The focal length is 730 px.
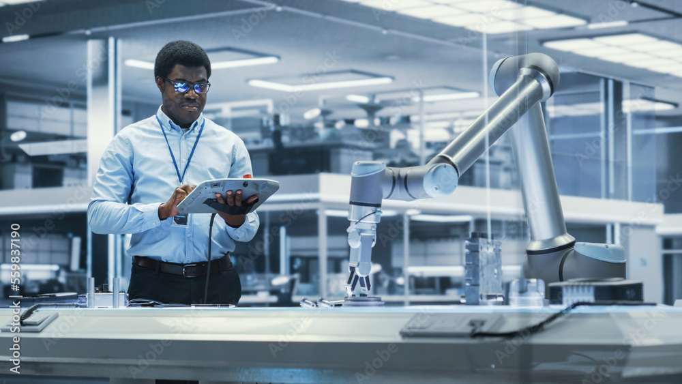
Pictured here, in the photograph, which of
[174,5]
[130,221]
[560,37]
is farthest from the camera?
[174,5]

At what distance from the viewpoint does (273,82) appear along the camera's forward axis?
9250mm

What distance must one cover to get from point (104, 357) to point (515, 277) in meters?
0.73

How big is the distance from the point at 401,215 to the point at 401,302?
88 cm

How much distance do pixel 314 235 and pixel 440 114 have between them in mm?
3887

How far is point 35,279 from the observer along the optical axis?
24.5 feet

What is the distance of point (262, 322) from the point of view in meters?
1.18

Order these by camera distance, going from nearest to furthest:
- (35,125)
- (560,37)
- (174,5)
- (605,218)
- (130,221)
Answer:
(130,221) < (560,37) < (605,218) < (174,5) < (35,125)

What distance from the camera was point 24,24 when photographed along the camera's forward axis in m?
7.09

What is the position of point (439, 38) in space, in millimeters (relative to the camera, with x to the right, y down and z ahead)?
(1037, -1614, 7680)

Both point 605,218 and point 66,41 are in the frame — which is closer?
point 605,218

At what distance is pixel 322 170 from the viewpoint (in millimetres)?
7039

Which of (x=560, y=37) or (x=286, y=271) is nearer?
(x=560, y=37)

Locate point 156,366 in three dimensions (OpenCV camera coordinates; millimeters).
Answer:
(-307, 290, 1213)

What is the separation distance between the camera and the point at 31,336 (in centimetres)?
134

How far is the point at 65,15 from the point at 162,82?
5.45 meters

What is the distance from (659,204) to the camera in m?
4.38

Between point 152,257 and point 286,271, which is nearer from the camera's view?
point 152,257

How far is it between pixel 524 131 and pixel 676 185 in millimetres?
2470

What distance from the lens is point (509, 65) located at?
1.24 meters

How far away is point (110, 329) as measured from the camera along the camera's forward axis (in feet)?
4.17

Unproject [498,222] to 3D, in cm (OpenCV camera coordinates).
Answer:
(146, 28, 673)

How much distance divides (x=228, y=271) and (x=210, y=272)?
58 millimetres
